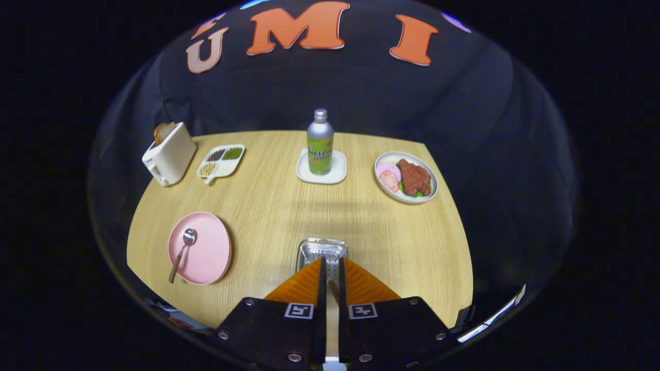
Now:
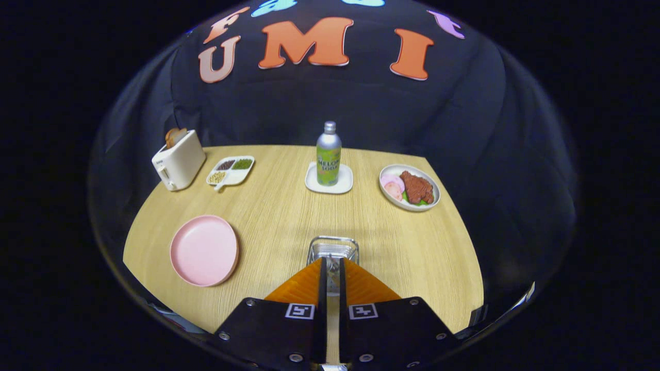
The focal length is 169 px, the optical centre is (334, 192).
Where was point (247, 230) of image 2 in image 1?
[239, 224]
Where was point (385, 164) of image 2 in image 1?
[381, 150]
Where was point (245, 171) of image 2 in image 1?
[235, 161]
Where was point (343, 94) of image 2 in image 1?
[337, 76]
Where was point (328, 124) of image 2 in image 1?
[318, 113]
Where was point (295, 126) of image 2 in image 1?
[287, 110]
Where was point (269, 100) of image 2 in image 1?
[259, 85]
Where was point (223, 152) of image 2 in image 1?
[213, 141]
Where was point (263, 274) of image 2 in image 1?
[257, 270]
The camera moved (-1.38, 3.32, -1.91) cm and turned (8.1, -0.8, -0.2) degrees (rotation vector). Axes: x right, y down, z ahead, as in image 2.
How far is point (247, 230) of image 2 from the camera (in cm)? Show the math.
Match in image 1: (239, 224)
Lens distortion: too large to triangulate
Depth ≈ 35.9 cm
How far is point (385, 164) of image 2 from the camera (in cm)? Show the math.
Match in image 1: (381, 150)
Lens distortion: too large to triangulate
Depth ≈ 58.8 cm
